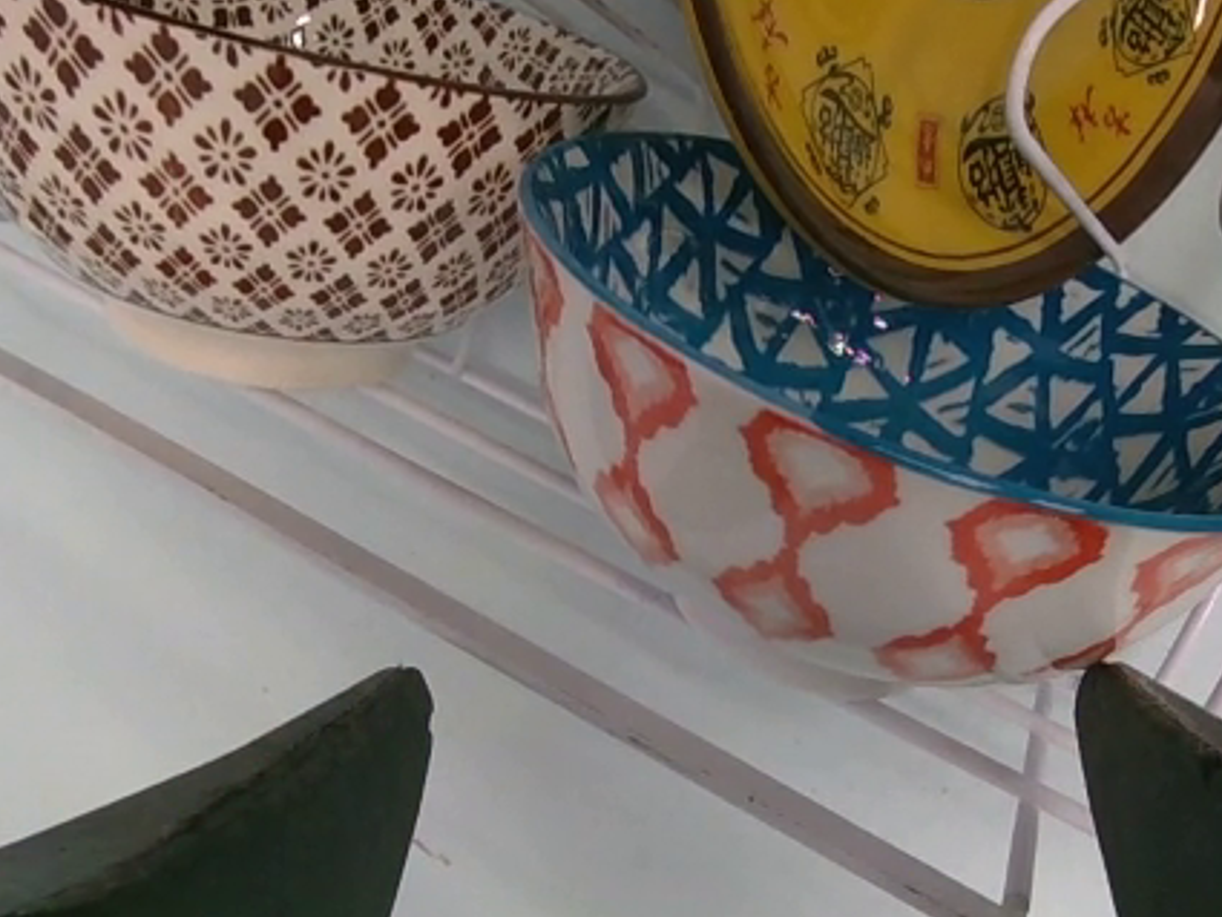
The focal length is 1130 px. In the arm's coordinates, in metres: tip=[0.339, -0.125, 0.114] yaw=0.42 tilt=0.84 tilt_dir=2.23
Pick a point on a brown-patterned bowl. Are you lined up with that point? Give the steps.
Brown-patterned bowl: at (265, 136)
Where the gripper would land if lowered straight down: (875, 608)
Error right in the image ≈ -0.071 m
Error up in the image ≈ 0.077 m
Image right, in the arm's axes = (cos(yaw), sin(yaw)) = (cos(0.42), sin(0.42)) = (0.913, 0.408)
Image up, in the arm's axes = (-sin(yaw), cos(yaw)) = (-0.408, 0.913)
Move = error right × image right + error up × image up = -0.071 × (0.913, 0.408) + 0.077 × (-0.408, 0.913) = (-0.096, 0.041) m
Goal = tip + move = (0.339, -0.125) + (-0.096, 0.041) = (0.243, -0.084) m
Distance to move = √((-0.096)² + 0.041²) = 0.104 m
Lined up (within 0.02 m)? 0.104 ≥ 0.02, so no
